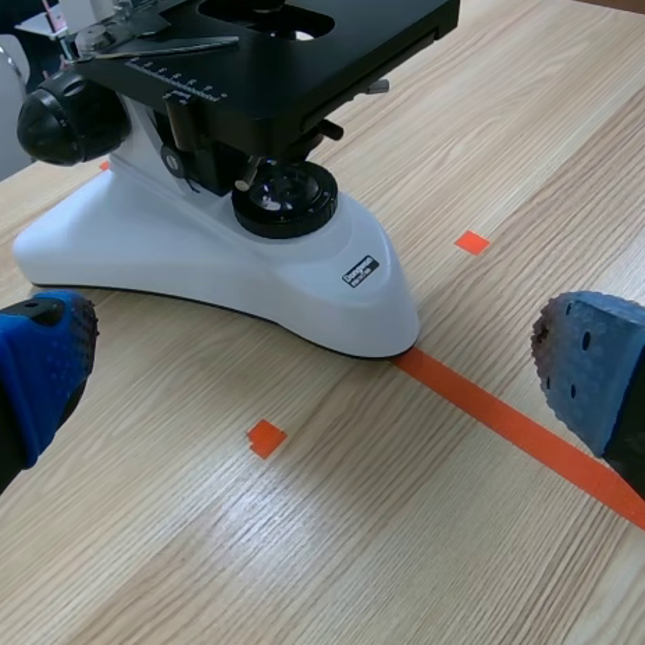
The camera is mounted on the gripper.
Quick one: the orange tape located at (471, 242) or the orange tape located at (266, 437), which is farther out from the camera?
orange tape located at (471, 242)
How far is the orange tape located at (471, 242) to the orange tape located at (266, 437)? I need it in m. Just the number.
0.216
